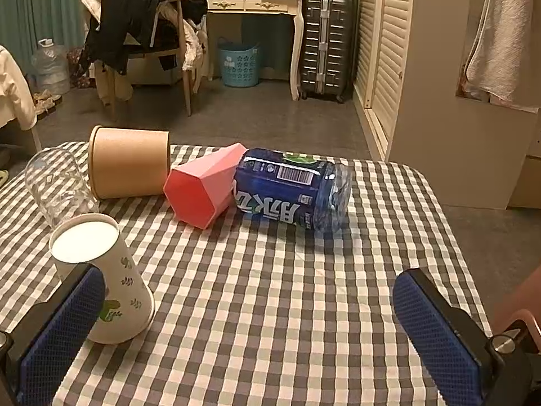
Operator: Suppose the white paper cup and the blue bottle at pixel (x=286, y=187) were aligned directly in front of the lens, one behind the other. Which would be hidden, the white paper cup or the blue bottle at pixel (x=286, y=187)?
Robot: the blue bottle
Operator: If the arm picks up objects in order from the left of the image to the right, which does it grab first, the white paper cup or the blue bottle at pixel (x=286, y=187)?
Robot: the white paper cup
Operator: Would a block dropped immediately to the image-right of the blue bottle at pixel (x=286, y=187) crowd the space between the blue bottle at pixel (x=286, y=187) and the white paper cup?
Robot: no
